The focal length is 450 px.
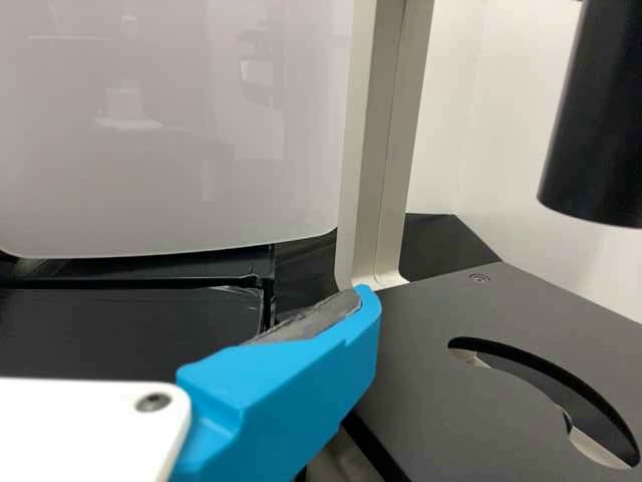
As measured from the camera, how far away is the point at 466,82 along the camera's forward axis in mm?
730
